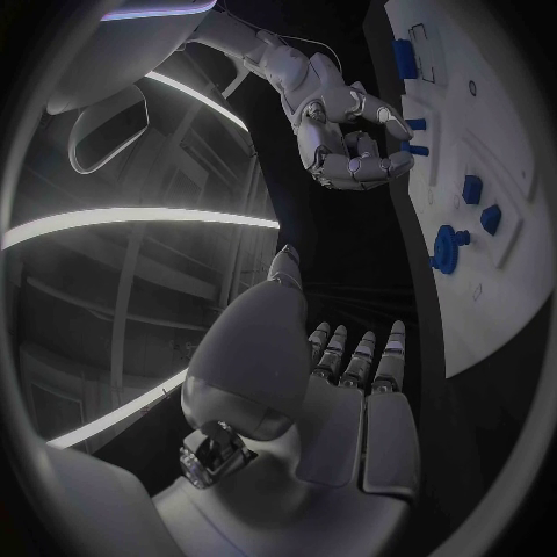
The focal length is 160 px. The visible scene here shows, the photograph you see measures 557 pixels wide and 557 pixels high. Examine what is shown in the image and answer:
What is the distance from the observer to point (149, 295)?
1.911m

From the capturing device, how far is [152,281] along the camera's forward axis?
185.9 centimetres

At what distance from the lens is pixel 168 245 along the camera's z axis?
207.5cm

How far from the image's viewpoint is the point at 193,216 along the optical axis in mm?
1543

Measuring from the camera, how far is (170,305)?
7.305 feet

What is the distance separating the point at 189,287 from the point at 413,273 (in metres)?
2.791

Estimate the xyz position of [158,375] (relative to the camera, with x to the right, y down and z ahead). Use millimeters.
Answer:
(-2118, 1352, 2014)

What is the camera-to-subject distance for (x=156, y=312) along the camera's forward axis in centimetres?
202.7

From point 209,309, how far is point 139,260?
4.814 ft

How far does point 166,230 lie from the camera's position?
198.1 centimetres

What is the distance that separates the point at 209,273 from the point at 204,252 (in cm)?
34.3

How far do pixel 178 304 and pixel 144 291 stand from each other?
2.028ft

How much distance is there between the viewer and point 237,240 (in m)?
2.911

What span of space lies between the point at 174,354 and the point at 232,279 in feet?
5.193

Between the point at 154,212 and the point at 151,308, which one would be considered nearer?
the point at 154,212

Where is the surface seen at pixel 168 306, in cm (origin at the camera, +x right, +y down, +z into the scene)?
(-187.1, 38.8, 221.0)

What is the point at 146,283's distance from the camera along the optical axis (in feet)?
6.115

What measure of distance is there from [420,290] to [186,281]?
2.783m

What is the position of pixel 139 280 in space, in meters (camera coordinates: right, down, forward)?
(-2.090, 0.027, 1.764)
